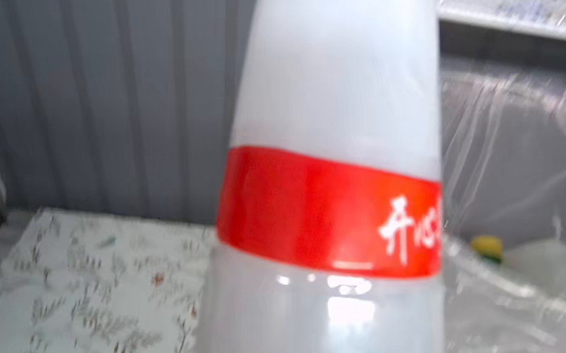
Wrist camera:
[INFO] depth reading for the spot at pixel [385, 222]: 6.2 cm
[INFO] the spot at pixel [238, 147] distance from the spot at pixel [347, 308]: 3.0 cm
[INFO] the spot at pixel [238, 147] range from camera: 7.1 cm
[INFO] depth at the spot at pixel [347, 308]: 6.0 cm
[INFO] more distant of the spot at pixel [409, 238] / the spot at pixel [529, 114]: The spot at pixel [529, 114]
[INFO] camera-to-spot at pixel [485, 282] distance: 21.1 cm
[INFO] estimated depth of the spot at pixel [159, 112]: 52.0 cm
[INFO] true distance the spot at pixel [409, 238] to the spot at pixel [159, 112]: 49.4 cm
